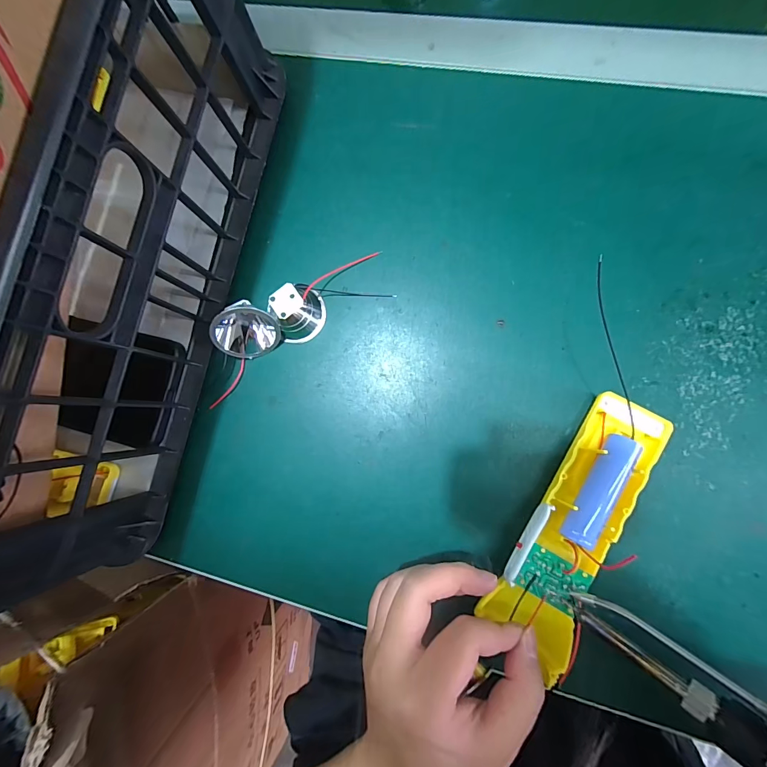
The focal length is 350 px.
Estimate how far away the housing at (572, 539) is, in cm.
20.8
